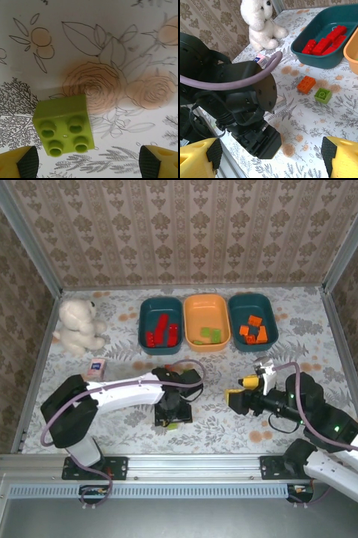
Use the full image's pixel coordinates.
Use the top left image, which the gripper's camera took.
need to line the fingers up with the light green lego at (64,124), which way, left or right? left
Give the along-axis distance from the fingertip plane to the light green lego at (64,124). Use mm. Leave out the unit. 9
